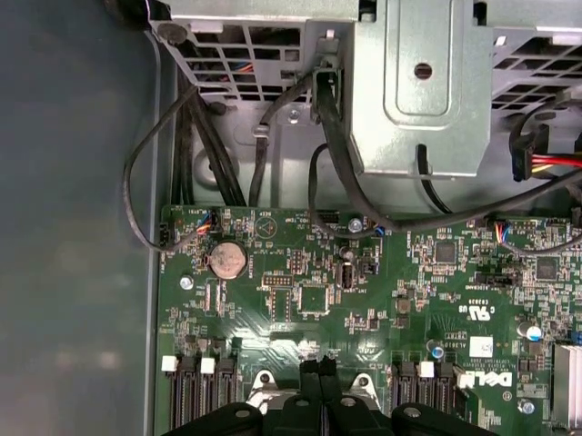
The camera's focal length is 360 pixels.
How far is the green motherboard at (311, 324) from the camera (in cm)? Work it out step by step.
Real size ≈ 23.6 cm
Endpoints: (157, 320), (575, 332)
Size in the image = √((575 - 157)² + (332 - 320)²) = 418 px
Depth = focal length · real size / size in the image = 360 · 23.6 / 418 = 20.3 cm
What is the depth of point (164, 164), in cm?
20.9
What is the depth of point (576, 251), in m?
0.203
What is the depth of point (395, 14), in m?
0.123
